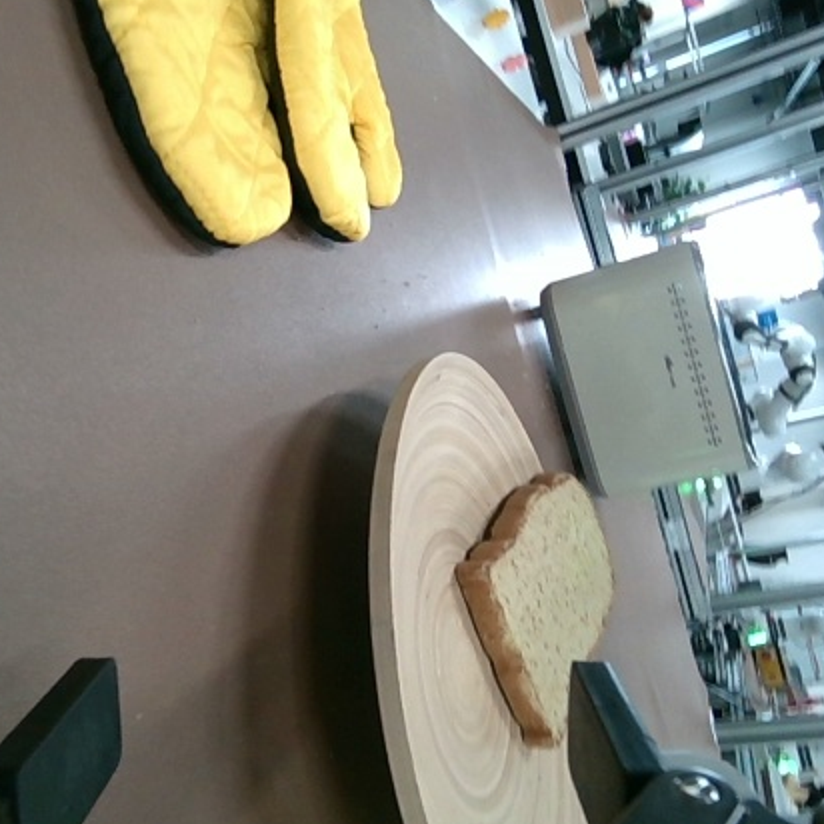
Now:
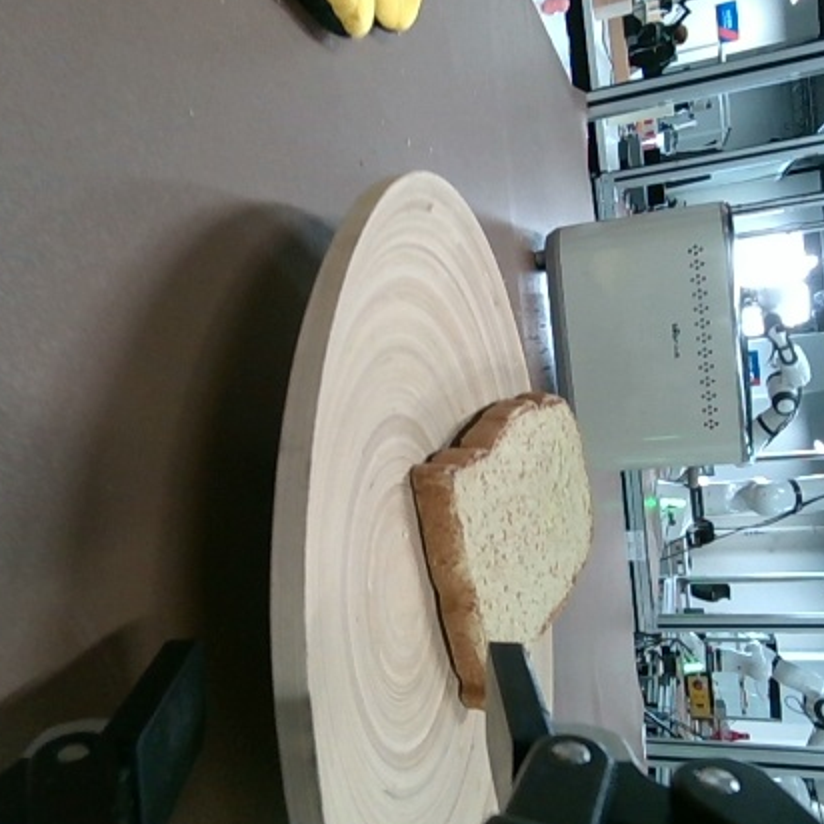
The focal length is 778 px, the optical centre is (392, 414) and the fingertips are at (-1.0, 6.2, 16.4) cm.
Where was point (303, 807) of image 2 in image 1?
out of view
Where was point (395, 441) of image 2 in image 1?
[440, 552]
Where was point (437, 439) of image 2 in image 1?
[471, 535]
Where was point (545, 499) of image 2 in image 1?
[567, 562]
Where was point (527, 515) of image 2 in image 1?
[554, 580]
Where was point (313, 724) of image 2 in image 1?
[421, 803]
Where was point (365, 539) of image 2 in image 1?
[429, 639]
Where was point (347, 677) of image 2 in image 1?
[434, 752]
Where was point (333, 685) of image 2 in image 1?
[426, 763]
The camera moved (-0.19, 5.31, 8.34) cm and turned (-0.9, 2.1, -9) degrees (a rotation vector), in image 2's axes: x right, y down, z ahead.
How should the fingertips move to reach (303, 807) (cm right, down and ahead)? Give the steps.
Same point in image 1: out of view, so can't triangulate
Depth by eye ≈ 15.1 cm
Right of the camera = (x − centre x) × depth ÷ focal length = (303 − 392) × 15.1 ÷ 778 = -1.7 cm
Down from the camera = (y − centre y) × depth ÷ focal length = (807 − 414) × 15.1 ÷ 778 = 7.6 cm
From the fingertips = (right, down, depth) − fingertips = (-1.7, 7.6, 15.1) − (-1.0, 6.2, 16.4) = (-0.7, 1.4, -1.3) cm
Between the fingers? maybe
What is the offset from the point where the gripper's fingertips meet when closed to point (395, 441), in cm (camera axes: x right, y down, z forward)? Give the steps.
Same point in image 1: (440, 552)
Lens distortion: small
Without the rotation = (440, 552) rotated by (0.9, -2.1, 9) degrees = (390, 543)
Disparity in y = 543 − 441 = 102 px
Pixels from centre = 543 − 414 = 129 px
Depth = (focal length × move down − pixels from centre × move ahead) ÷ disparity = (778 × 5.31 − 129 × 8.34) ÷ 102 = (4131.18 − 1075.86) ÷ 102 = 3055.32 ÷ 102 = 30.0 cm
Right of the camera = (x − centre x) × depth ÷ focal length = (395 − 392) × 30.0 ÷ 778 = 0.1 cm
Down from the camera = (y − centre y) × depth ÷ focal length = (441 − 414) × 30.0 ÷ 778 = 1.0 cm
From the fingertips = (right, down, depth) − fingertips = (0.1, 1.0, 30.0) − (-1.0, 6.2, 16.4) = (1.1, -5.2, 13.6) cm
Between the fingers? no
